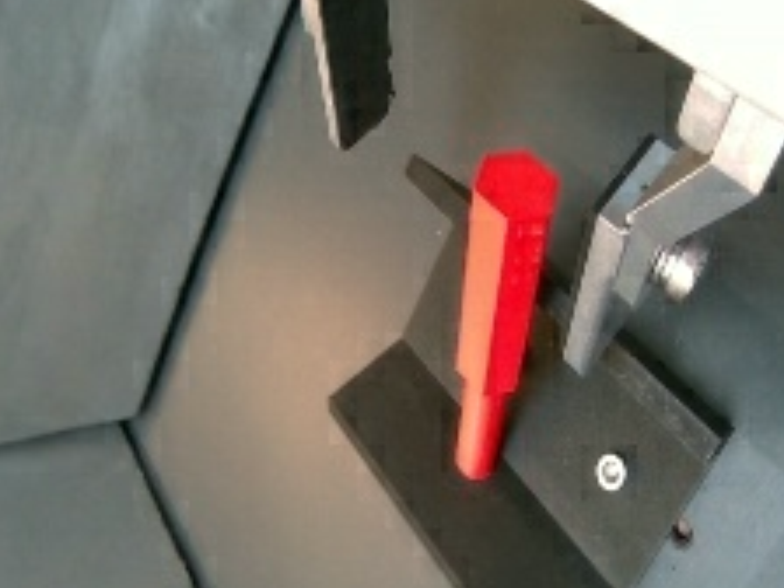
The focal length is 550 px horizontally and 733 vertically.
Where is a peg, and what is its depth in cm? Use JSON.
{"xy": [502, 313], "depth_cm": 15.0}
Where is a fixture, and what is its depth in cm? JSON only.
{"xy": [554, 516], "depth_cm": 20.2}
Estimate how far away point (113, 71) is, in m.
0.30
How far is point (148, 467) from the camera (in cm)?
35.7
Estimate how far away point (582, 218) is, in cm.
20.9
